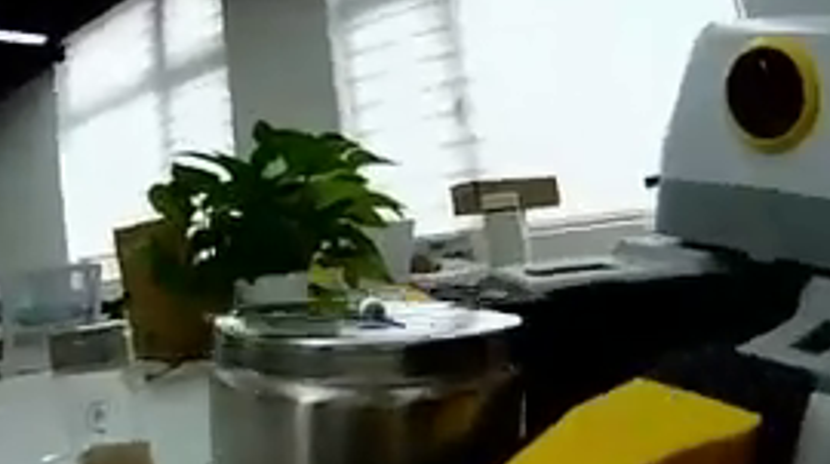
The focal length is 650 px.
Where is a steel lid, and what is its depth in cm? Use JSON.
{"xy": [388, 336], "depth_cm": 7.4}
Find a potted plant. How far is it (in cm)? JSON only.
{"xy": [278, 219], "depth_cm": 93.7}
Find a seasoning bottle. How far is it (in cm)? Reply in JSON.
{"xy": [93, 373], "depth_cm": 34.4}
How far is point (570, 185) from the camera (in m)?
2.300
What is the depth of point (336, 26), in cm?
274.4
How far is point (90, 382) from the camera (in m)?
0.344
